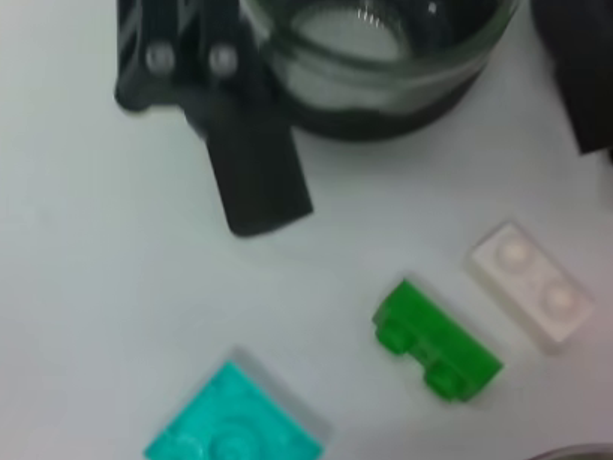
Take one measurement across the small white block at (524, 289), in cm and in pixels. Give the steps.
Real size: about 1.9 cm
Endpoints: (506, 308), (553, 261)
Size in pixels = sqrt((553 - 506)^2 + (308 - 261)^2) = 66 px
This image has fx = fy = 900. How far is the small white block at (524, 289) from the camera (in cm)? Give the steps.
Distance = focal length * real size / size in pixels = 900 * 1.9 / 66 = 25.9 cm
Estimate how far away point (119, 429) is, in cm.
23.2
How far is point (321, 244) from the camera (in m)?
0.254
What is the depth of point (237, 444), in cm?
22.2
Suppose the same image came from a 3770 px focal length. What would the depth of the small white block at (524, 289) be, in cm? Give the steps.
Distance = focal length * real size / size in pixels = 3770 * 1.9 / 66 = 108.5 cm
